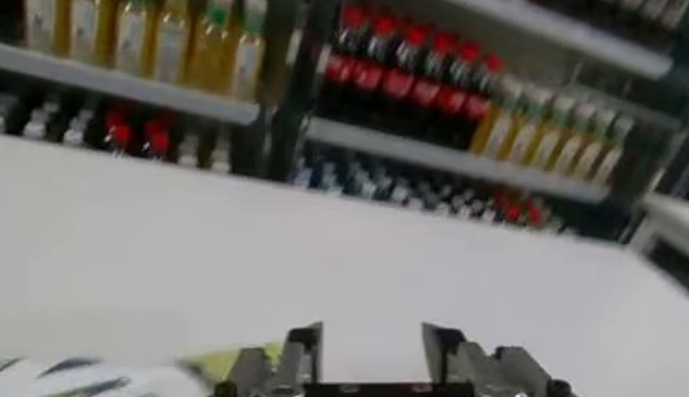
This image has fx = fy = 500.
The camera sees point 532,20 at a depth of 111 centimeters.
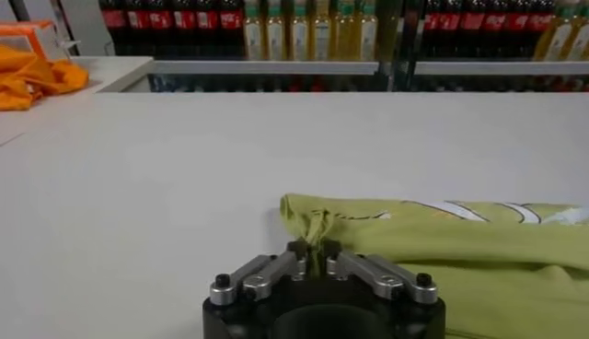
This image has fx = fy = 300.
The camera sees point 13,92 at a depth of 47 centimeters.
